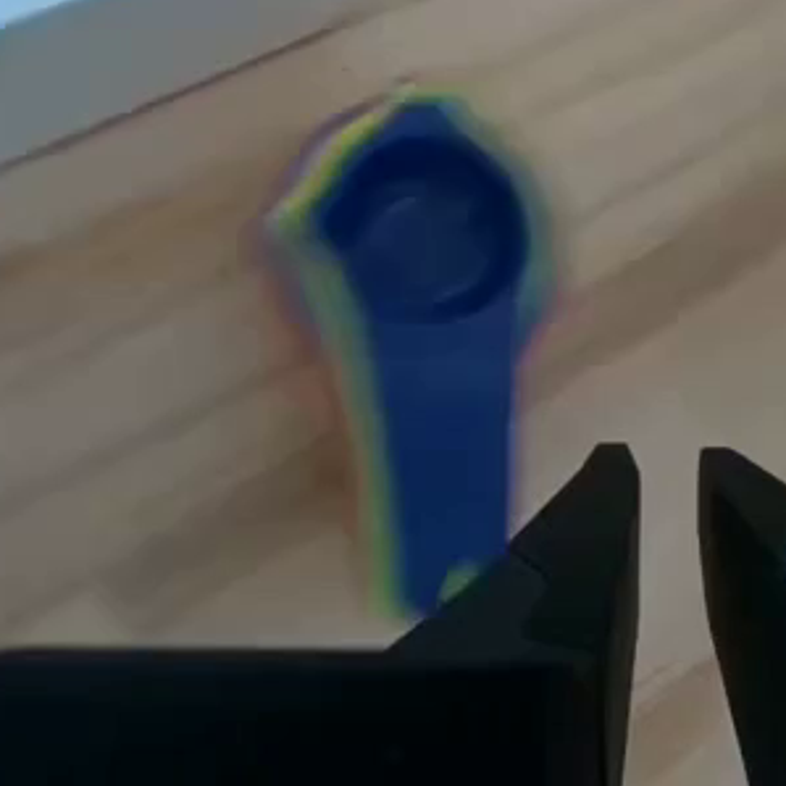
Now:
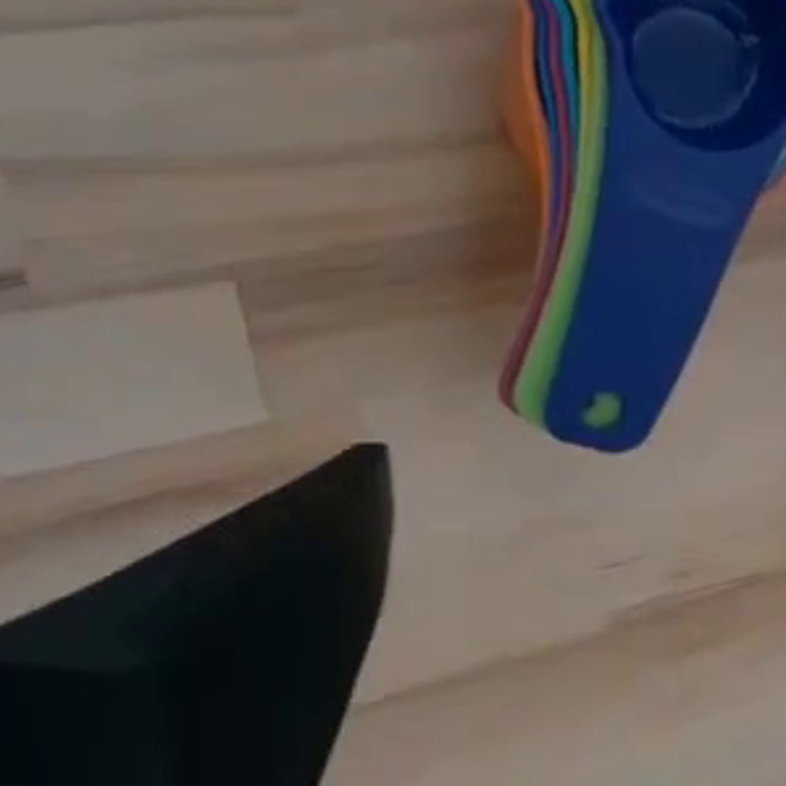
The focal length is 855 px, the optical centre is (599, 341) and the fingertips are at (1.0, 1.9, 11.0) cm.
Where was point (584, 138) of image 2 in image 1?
[342, 354]
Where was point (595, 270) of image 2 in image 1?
[402, 461]
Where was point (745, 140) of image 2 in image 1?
[493, 294]
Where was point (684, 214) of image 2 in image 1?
[457, 381]
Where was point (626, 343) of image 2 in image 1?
[453, 513]
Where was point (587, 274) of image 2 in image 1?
[397, 468]
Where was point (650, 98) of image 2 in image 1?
[397, 290]
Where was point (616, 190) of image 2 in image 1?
[388, 386]
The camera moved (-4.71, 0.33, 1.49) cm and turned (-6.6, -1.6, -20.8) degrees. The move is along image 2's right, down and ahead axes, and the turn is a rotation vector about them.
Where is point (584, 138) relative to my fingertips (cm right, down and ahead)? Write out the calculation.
In image 1: (342, 354)
Lens distortion: small
Corrected for the turn = (342, 354) rotated by (6.6, 1.6, 20.8) degrees = (395, 169)
Parallax in x = 395 - 584 = -189 px
Pixels from centre = 395 - 599 = -204 px
Depth = (focal length × move right - pixels from centre × move ahead) / parallax = (855 × (-4.71) - (-204) × 1.49) / (-189) = (-4027.05 - (-303.96)) / (-189) = -3723.09 / (-189) = 19.7 cm
Right of the camera = (x - centre x) × depth / focal length = (584 - 599) × 19.7 / 855 = -0.3 cm
Down from the camera = (y - centre y) × depth / focal length = (138 - 341) × 19.7 / 855 = -4.7 cm
Offset = (right, down, depth) - fingertips = (-0.3, -4.7, 19.7) - (1.0, 1.9, 11.0) = (-1.3, -6.6, 8.7) cm
Would the fingertips close on that exact spot? no
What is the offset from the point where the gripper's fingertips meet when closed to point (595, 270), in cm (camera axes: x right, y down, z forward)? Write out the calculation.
In image 1: (402, 461)
Lens distortion: small
Corrected for the turn = (402, 461) rotated by (6.6, 1.6, 20.8) degrees = (416, 291)
Parallax in x = 416 - 595 = -179 px
Pixels from centre = 416 - 599 = -183 px
Depth = (focal length × move right - pixels from centre × move ahead) / parallax = (855 × (-4.71) - (-183) × 1.49) / (-179) = (-4027.05 - (-272.67)) / (-179) = -3754.38 / (-179) = 21.0 cm
Right of the camera = (x - centre x) × depth / focal length = (595 - 599) × 21.0 / 855 = -0.1 cm
Down from the camera = (y - centre y) × depth / focal length = (270 - 341) × 21.0 / 855 = -1.7 cm
Offset = (right, down, depth) - fingertips = (-0.1, -1.7, 21.0) - (1.0, 1.9, 11.0) = (-1.1, -3.6, 10.0) cm
Would the fingertips close on that exact spot? no
